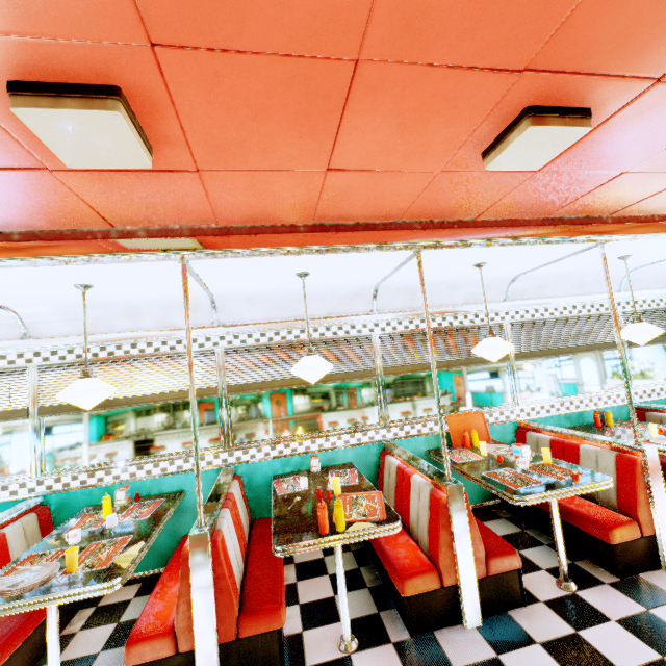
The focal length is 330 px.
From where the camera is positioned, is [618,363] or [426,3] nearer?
[426,3]

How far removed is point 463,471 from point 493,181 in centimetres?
282

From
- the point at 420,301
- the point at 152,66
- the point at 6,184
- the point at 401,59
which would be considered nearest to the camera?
the point at 152,66

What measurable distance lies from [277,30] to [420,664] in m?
3.64

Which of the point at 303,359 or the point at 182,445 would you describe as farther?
the point at 182,445

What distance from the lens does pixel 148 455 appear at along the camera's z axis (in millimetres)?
3873

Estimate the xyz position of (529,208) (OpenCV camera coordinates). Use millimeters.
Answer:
(1546, -980, 2625)

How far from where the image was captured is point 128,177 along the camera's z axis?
168 centimetres

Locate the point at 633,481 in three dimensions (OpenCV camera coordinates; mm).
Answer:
(2821, 1393, 3129)

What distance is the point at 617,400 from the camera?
505 cm

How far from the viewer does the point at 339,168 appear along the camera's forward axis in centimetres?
183

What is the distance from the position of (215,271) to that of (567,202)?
294 centimetres

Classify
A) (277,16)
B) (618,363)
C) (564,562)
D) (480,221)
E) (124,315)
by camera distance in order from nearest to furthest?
1. (277,16)
2. (480,221)
3. (564,562)
4. (124,315)
5. (618,363)

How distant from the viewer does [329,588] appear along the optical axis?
327 centimetres

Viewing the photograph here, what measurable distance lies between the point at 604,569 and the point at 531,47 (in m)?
4.19

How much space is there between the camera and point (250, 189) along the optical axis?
6.33 feet

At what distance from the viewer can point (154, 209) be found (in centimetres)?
204

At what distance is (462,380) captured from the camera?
15.3 feet

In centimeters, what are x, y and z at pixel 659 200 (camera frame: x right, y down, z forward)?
(268, -109, 274)

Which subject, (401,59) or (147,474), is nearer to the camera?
(401,59)

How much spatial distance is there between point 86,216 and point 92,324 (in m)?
2.21

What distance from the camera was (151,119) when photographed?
1.34 metres

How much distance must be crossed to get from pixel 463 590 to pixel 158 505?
2.98 m
